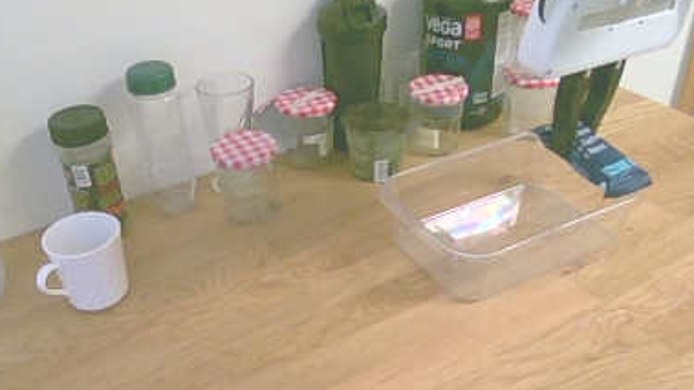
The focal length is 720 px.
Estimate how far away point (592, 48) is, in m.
0.63
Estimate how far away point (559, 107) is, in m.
0.70
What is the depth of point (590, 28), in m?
0.62
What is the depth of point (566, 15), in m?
0.59
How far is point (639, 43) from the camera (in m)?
0.67
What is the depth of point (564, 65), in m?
0.62
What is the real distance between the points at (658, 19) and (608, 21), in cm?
7.2
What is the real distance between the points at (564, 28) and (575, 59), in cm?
4.1
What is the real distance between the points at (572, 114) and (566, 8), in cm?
12.9
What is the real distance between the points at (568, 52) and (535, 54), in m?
0.03
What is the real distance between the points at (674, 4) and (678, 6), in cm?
0.4
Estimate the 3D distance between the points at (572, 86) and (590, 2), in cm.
9.3
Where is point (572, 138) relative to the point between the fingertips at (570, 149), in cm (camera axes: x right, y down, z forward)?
-0.9, -0.7, -2.8
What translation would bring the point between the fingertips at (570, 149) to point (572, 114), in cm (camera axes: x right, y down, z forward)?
-1.5, -2.7, -4.5
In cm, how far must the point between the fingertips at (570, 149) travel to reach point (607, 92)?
6.5
